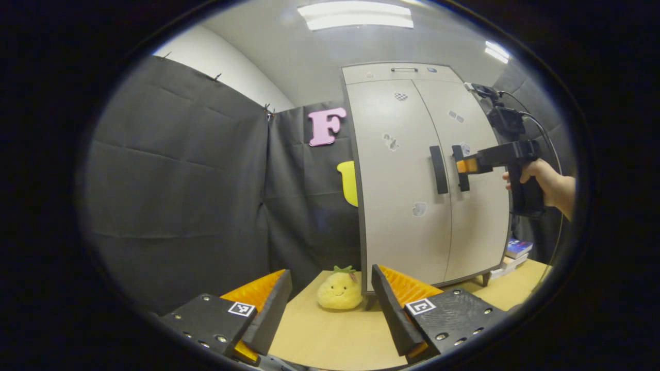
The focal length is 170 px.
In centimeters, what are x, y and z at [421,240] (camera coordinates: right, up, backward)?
(28.5, -18.2, -42.4)

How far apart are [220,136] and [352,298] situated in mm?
1220

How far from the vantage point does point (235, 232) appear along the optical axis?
844mm

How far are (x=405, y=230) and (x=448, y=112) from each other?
48.6 cm

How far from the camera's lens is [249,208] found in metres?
0.98

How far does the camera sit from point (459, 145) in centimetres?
37.6

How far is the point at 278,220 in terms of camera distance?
108.5 centimetres

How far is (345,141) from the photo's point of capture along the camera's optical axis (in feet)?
3.37

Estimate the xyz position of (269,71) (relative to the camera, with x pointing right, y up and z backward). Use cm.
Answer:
(-98.4, 224.9, -201.8)

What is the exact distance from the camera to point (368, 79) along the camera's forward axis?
504 millimetres

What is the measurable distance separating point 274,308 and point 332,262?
1.02 meters

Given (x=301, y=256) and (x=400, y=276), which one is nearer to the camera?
(x=400, y=276)

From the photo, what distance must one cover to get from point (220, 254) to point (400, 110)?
1.15m

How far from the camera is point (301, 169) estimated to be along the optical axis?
3.542ft

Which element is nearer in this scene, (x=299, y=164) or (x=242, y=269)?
(x=242, y=269)

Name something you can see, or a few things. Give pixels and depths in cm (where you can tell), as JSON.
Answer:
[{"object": "yellow plush toy", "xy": [339, 289], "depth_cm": 53.7}, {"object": "wooden table", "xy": [335, 340]}, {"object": "beige double-door shoe cabinet", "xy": [397, 205], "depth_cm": 45.4}]

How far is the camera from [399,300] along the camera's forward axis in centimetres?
8.1

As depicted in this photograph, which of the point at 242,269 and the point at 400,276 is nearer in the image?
the point at 400,276
